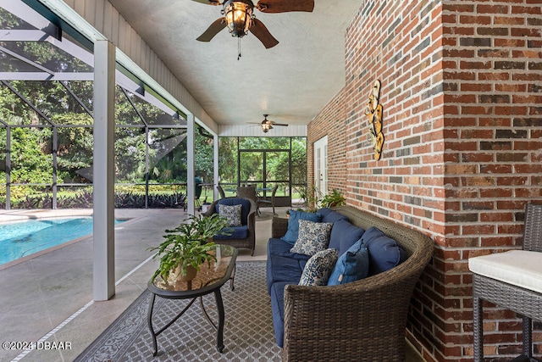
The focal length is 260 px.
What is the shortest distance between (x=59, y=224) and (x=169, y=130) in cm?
468

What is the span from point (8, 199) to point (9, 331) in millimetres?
9155

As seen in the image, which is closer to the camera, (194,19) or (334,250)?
(334,250)

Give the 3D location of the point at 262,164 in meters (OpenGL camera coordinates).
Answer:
(-0.30, 0.63, -9.60)

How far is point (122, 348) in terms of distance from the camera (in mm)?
1823

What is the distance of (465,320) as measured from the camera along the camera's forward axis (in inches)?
57.3

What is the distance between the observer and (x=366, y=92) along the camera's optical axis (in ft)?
8.46

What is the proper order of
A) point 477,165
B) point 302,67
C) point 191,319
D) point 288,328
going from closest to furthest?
point 288,328
point 477,165
point 191,319
point 302,67

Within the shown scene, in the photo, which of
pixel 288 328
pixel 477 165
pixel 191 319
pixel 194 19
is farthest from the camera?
pixel 194 19

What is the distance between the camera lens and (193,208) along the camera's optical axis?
5.82 m

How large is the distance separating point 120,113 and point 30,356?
8600 millimetres

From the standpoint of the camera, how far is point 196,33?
3.14 m

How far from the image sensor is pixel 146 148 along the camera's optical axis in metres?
9.39

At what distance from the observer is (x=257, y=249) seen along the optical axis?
4.24 metres

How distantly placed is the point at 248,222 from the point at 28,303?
245cm

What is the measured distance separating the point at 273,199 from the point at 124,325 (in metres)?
5.89

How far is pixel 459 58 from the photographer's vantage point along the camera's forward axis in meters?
1.48

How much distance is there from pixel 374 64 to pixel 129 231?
5.56 m

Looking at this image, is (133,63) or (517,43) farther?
(133,63)

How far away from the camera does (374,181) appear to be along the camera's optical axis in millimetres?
2377

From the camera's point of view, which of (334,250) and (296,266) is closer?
(334,250)

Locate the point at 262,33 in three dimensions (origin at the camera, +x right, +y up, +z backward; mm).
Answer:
(-83, 1373, -2412)

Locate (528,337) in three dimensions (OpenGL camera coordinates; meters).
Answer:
(1.42, -0.86, -1.43)
